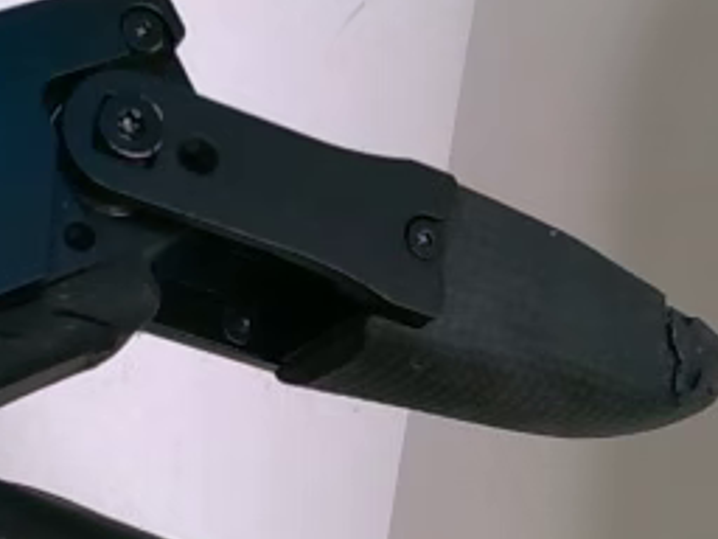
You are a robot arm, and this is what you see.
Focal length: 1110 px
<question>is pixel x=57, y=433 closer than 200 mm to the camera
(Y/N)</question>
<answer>N.</answer>
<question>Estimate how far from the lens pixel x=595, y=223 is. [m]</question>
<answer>It's 0.904 m away.</answer>
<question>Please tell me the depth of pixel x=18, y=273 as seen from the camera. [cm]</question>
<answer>Its depth is about 7.8 cm.</answer>
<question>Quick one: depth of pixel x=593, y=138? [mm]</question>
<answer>Approximately 939 mm.</answer>
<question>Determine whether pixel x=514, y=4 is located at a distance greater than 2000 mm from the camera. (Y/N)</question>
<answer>N.</answer>
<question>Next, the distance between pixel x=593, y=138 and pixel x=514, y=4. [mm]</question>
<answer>Around 152 mm, point to point.</answer>
